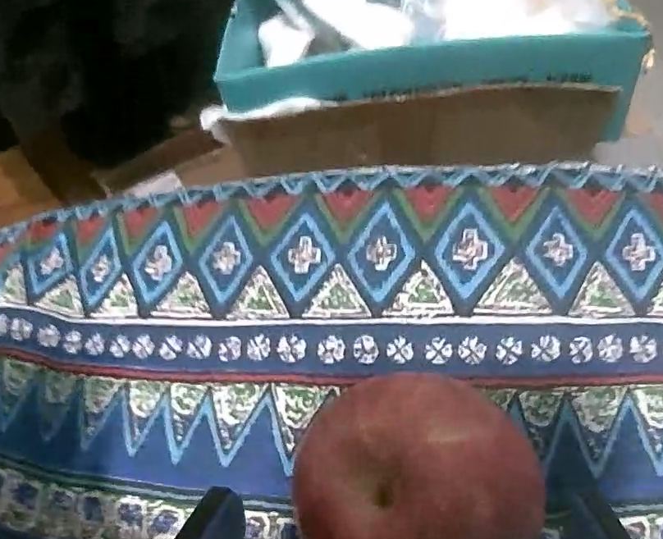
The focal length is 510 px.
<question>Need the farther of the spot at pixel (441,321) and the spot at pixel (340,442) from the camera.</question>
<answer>spot at pixel (441,321)</answer>
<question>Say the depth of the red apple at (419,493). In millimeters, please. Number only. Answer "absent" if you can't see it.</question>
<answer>112</answer>
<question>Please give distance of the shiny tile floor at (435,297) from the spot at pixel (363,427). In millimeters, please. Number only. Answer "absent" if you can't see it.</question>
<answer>absent</answer>
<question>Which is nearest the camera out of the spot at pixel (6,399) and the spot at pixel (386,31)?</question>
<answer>spot at pixel (6,399)</answer>
